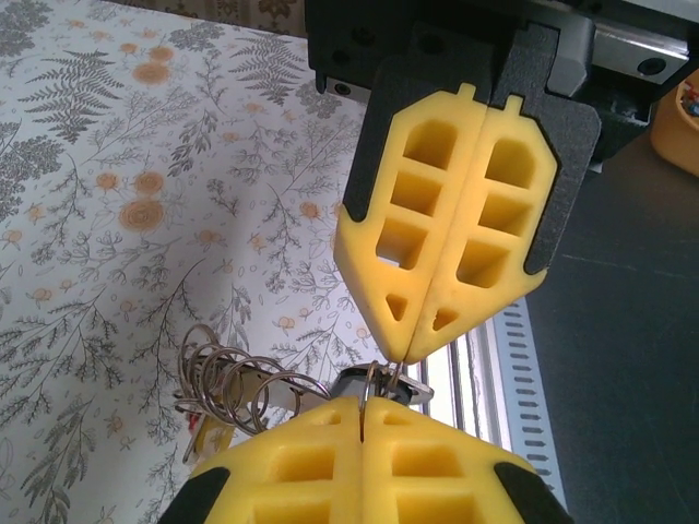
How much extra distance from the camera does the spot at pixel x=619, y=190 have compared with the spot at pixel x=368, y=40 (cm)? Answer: approximately 43.6 cm
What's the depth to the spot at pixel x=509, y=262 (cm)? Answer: approximately 9.9 cm
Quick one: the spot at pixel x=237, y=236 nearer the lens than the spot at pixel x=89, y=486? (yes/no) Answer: no
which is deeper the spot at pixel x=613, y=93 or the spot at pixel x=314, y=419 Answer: the spot at pixel x=613, y=93
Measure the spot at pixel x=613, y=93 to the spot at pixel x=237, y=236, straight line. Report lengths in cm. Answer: approximately 34.8 cm
